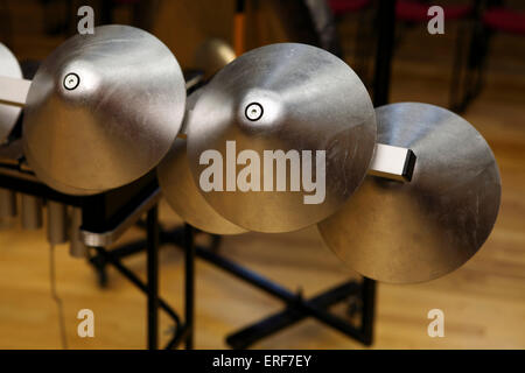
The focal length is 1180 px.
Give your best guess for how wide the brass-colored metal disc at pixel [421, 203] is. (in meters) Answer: 0.22
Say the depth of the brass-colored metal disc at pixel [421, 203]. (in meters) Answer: 1.40
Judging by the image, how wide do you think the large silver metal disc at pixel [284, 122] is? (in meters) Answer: 0.22
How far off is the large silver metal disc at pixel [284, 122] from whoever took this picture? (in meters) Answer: 1.31
